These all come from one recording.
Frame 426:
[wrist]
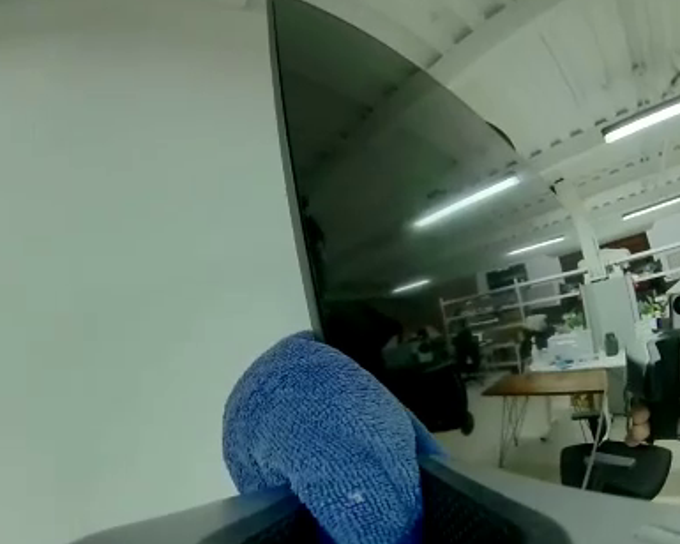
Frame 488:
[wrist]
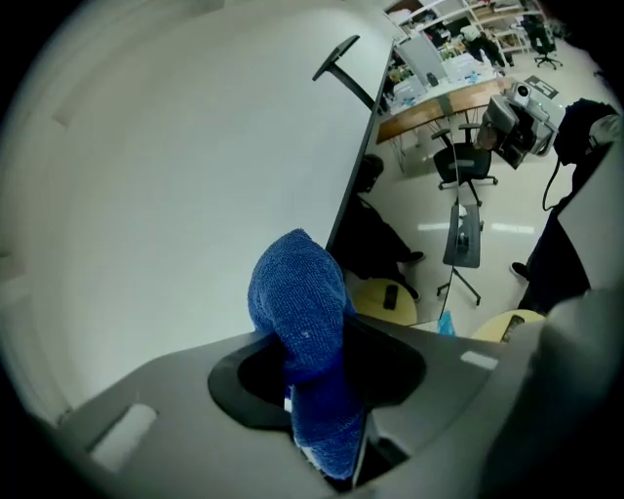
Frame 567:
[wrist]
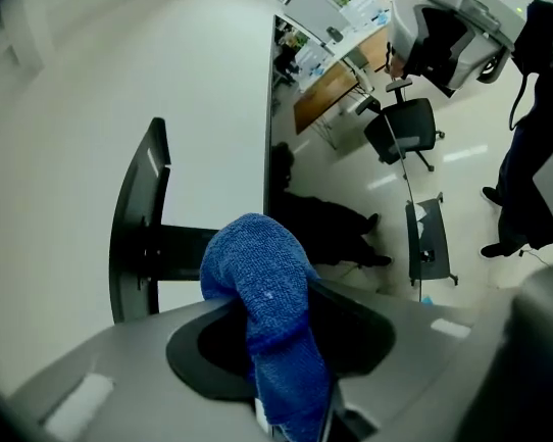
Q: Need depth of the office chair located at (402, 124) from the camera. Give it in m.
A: 0.88 meters
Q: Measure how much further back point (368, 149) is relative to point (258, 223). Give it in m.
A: 1.50 meters
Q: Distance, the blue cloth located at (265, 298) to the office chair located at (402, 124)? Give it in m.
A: 1.54 meters
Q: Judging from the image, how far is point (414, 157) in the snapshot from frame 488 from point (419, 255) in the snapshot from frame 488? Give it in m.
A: 1.71 meters
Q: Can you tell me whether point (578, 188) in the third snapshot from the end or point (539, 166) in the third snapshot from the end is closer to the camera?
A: point (539, 166) in the third snapshot from the end
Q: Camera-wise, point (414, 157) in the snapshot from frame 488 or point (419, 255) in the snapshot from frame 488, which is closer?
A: point (419, 255) in the snapshot from frame 488
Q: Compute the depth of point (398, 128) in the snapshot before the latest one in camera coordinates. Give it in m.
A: 1.43 meters
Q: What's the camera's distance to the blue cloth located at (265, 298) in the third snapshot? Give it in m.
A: 0.07 meters
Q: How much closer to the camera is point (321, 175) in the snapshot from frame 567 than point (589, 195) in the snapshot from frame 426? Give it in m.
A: 0.72 meters
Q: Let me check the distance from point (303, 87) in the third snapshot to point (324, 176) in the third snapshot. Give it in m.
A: 1.26 meters
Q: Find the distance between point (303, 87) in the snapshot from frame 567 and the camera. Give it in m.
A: 1.55 meters
